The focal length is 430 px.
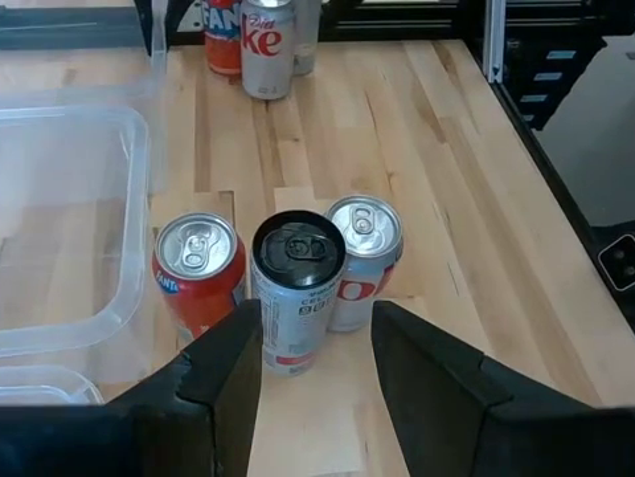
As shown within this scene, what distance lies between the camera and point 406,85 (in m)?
0.602

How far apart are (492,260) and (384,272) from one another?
196mm

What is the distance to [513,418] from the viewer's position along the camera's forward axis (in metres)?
0.057

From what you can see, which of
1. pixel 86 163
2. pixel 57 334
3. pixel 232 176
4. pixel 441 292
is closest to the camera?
pixel 57 334

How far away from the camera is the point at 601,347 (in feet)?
1.342

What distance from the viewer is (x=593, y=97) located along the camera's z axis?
7.071 ft

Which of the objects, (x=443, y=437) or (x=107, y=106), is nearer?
(x=443, y=437)

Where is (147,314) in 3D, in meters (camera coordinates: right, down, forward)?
(-0.154, 0.069, 0.376)

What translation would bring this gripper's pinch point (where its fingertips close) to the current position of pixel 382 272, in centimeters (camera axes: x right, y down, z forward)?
(4.5, 0.4, 19.5)

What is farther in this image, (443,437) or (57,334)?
(57,334)

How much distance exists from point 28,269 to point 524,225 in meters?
0.511

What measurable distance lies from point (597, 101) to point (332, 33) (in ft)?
6.605

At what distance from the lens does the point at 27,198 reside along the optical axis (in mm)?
426

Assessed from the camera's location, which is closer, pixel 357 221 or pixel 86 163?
pixel 357 221

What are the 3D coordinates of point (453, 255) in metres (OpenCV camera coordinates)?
(0.137, 0.017, 0.450)

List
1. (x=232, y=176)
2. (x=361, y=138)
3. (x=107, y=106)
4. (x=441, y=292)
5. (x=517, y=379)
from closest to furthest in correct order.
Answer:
(x=517, y=379), (x=107, y=106), (x=441, y=292), (x=232, y=176), (x=361, y=138)

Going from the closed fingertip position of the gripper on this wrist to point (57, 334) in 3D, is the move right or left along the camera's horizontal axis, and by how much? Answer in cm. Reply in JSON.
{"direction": "left", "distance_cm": 14.1}

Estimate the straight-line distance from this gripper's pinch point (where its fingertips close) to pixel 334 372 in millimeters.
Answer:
274

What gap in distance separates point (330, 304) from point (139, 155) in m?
0.166

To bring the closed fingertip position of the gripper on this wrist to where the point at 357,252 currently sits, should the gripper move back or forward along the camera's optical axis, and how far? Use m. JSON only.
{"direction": "forward", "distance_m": 0.184}

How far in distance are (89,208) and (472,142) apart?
1.499ft

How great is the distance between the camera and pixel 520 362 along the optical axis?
0.392 meters

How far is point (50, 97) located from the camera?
30.1 centimetres

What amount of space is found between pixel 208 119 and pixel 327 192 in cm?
18.1

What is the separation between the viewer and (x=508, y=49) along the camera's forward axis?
0.706 m

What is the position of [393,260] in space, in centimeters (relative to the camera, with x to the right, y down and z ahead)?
(5.2, 1.5, 30.5)

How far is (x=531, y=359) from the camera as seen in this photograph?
15.55 inches
